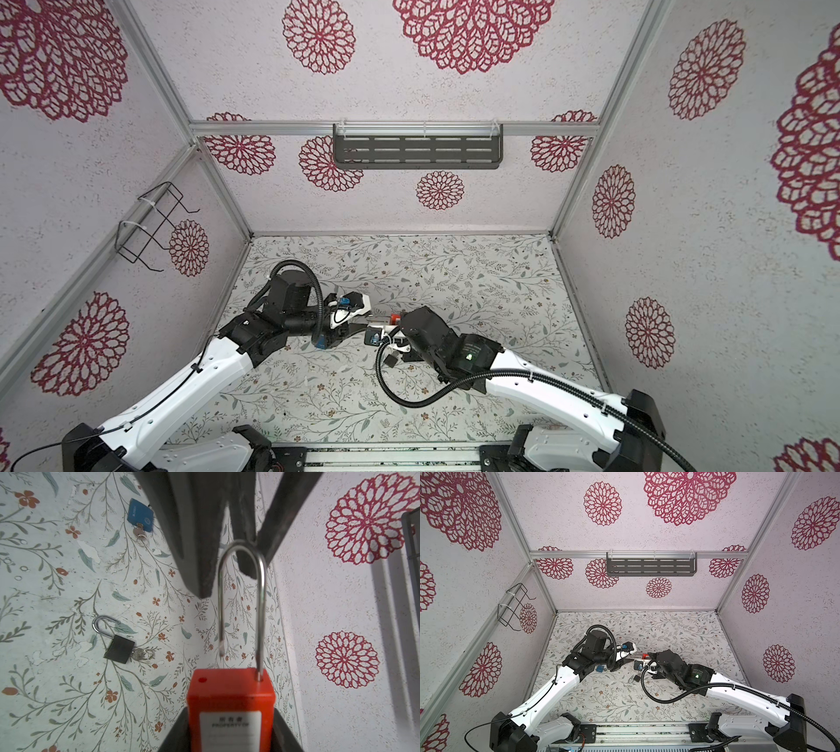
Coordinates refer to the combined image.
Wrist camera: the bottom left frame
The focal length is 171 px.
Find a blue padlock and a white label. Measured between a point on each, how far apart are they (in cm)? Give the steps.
Blue padlock: pixel (140, 515), depth: about 27.9 cm
White label: pixel (230, 738), depth: about 7.5 cm
Gap across the image: about 25.7 cm
Depth gap = 27.9 - 7.5 = 20.4 cm
Total distance = sqrt(gap across the image^2 + depth gap^2) = sqrt(25.7^2 + 20.4^2) = 32.8 cm
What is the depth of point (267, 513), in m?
0.07
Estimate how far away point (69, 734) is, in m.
0.20
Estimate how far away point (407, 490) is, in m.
0.41
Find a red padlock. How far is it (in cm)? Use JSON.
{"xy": [230, 691], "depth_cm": 7.2}
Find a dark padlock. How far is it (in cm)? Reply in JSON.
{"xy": [118, 648], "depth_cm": 23.8}
